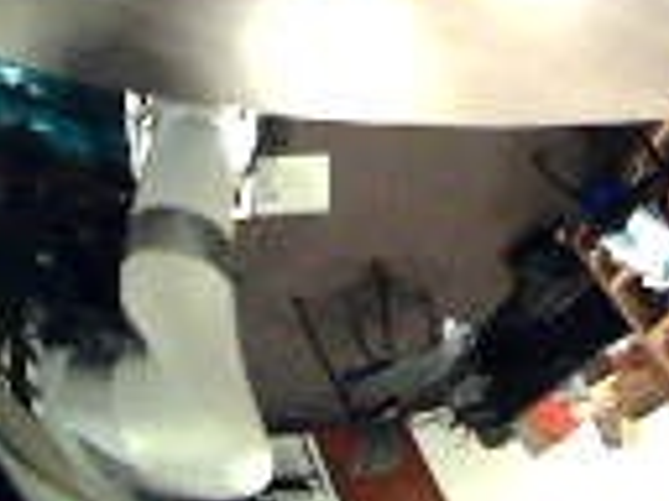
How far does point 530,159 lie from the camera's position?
5.198ft

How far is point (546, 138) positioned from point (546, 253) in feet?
2.485

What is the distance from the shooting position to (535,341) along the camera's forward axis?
8.660 ft

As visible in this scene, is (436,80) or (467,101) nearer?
(436,80)

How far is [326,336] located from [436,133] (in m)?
1.610

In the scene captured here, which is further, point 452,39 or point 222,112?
point 222,112

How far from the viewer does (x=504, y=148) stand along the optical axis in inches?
59.49

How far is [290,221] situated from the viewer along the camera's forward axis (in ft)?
5.656

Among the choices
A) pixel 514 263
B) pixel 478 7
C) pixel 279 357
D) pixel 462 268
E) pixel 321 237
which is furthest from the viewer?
pixel 279 357

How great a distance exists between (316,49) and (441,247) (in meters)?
1.848

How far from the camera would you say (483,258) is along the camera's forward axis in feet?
7.248

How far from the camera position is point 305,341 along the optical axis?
2.675 meters

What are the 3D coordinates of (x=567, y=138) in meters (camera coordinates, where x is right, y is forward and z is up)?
(0.988, 1.508, 0.445)

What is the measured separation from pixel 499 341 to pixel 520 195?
1.530 meters

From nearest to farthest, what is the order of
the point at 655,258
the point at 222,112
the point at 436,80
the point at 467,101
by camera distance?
the point at 436,80 < the point at 467,101 < the point at 222,112 < the point at 655,258

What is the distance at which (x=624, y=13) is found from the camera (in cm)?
24.7

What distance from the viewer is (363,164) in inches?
59.07

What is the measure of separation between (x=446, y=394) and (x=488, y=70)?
3103mm

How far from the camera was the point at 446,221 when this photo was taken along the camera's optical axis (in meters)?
1.864

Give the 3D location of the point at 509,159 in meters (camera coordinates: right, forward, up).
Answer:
(0.714, 1.569, 0.359)

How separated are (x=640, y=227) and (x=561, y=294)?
3.006ft

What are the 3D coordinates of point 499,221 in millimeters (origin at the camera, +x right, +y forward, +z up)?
(796, 1944, 114)

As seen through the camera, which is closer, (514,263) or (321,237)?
(321,237)
